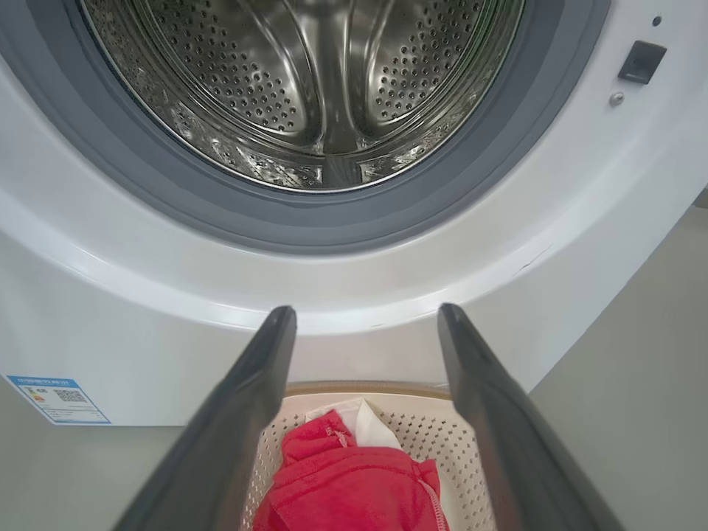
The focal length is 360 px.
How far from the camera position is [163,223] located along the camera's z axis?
0.921ft

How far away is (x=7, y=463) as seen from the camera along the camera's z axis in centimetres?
39.4

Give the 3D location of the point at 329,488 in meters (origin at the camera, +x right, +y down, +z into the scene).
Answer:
(-0.025, 0.224, 0.347)

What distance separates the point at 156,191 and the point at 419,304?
0.237 m

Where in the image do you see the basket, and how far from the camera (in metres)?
(424, 436), 0.440 metres

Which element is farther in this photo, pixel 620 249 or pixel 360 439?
pixel 360 439

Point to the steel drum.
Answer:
(314, 82)

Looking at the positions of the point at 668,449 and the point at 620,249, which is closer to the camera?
the point at 620,249

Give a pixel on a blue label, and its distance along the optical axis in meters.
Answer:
(60,398), 0.382 meters

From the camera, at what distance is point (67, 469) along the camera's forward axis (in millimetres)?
404

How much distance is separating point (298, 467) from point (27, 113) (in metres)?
0.375

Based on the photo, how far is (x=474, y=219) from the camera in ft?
0.939

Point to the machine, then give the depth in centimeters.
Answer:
(113, 295), 28.8 centimeters

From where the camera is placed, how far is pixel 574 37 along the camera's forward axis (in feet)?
0.670

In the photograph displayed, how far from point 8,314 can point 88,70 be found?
0.215 metres

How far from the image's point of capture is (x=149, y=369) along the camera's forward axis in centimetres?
35.6

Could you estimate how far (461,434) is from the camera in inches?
16.55

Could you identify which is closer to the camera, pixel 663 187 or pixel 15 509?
pixel 663 187

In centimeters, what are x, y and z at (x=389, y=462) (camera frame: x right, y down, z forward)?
(3.7, 20.2, 35.5)

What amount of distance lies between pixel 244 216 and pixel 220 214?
0.064 feet

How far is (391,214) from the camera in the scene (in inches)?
12.03
